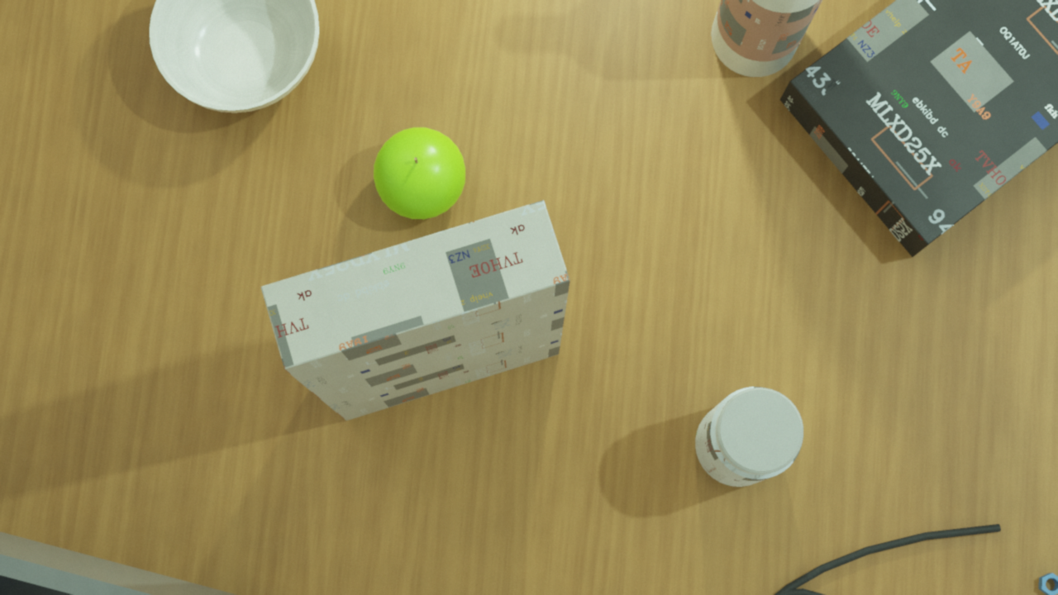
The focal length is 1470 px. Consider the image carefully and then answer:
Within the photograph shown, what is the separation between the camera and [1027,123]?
1.218 m

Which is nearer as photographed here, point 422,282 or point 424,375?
point 422,282

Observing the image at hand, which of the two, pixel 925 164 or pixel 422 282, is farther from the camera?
pixel 925 164

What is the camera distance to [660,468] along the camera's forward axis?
121.7 centimetres

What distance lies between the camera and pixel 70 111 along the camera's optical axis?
1271 millimetres

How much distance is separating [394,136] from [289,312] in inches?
13.04

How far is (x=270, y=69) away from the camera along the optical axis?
1.274m

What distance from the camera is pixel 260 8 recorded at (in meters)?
1.281

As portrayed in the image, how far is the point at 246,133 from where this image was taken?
49.92 inches

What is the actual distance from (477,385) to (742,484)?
233mm

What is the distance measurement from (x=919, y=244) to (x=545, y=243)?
0.428 meters

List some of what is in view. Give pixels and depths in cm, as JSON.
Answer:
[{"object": "nut", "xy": [1043, 583], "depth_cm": 119.2}, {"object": "jar", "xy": [750, 436], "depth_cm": 109.4}]

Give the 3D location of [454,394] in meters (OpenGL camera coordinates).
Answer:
(-0.062, -0.081, -1.227)

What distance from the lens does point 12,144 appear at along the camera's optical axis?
126.6 cm

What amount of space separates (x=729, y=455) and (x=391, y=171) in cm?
35.6

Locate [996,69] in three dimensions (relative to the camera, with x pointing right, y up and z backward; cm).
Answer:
(38.9, 19.0, -122.6)

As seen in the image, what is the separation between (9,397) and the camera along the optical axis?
122.6cm

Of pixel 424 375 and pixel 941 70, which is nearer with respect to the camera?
pixel 424 375
